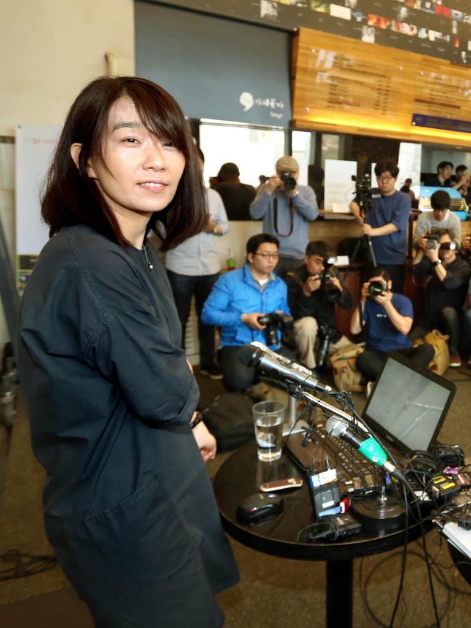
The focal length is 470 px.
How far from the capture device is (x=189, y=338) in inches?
146

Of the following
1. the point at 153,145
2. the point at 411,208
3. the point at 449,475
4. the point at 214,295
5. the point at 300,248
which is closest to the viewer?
the point at 153,145

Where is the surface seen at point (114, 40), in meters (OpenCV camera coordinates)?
(-0.83, -1.88, 3.24)

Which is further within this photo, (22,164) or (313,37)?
(313,37)

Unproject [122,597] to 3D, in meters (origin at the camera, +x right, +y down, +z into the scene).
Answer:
(-0.19, 0.48, 0.80)

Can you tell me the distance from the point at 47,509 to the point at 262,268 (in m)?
2.06

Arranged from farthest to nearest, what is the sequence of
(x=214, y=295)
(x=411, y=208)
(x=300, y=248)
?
(x=411, y=208)
(x=300, y=248)
(x=214, y=295)

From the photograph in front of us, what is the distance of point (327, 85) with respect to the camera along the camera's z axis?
4035 mm

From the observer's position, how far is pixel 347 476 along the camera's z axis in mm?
1132

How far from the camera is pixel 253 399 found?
280 cm

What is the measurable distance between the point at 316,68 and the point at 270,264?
2208 mm

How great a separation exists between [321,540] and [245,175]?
333cm

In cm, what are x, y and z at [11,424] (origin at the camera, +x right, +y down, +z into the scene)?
(-127, 63, 268)

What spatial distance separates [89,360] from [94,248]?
0.17 m

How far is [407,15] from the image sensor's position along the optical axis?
4465 mm

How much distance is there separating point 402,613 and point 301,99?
146 inches

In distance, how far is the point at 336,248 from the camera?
431 cm

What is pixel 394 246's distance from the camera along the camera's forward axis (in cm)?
386

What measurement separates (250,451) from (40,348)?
2.59 feet

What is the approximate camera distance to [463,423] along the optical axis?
2.61 m

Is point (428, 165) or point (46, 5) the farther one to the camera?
point (428, 165)

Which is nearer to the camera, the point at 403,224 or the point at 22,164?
the point at 22,164

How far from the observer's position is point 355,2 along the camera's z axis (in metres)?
4.15
